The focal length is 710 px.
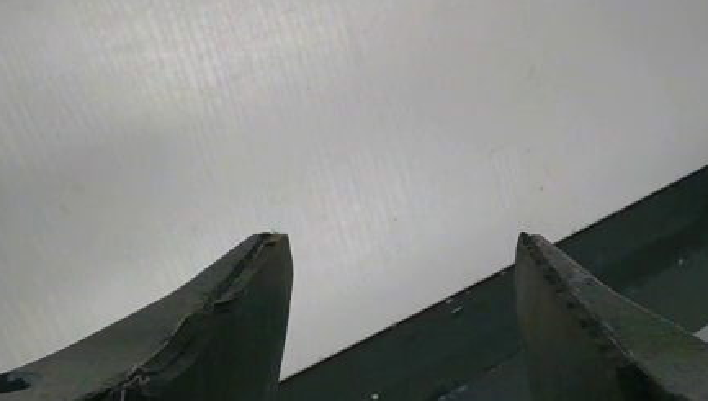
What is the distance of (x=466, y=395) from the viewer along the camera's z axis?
1.586ft

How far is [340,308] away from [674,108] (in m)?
0.291

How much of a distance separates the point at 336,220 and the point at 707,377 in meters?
0.350

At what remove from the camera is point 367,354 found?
44.6cm

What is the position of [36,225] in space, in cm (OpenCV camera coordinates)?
(-15.4, 1.1, 35.9)

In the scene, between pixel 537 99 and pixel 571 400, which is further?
pixel 537 99

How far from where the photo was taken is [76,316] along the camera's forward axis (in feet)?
1.231

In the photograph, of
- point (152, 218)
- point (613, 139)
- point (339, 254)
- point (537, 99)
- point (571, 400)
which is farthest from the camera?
point (613, 139)

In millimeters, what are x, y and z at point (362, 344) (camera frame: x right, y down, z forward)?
(6, 88, 444)

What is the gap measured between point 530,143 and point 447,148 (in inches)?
2.54

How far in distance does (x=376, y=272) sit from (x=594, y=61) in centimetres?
20.9

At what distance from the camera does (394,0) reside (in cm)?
40.8

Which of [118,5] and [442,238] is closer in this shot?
[118,5]

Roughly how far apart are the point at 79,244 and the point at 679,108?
419 millimetres

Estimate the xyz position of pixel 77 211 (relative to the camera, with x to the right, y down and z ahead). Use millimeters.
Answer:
(-137, 5, 365)

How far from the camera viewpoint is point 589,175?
490 mm

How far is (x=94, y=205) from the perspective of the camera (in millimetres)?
367

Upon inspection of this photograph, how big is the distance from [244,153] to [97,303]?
0.353 feet

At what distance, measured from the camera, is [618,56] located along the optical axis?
48.1cm

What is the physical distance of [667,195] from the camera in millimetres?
524

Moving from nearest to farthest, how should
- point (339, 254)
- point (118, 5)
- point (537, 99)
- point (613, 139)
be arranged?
point (118, 5) → point (339, 254) → point (537, 99) → point (613, 139)

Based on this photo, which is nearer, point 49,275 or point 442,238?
point 49,275

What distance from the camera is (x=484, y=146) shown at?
1.481 feet
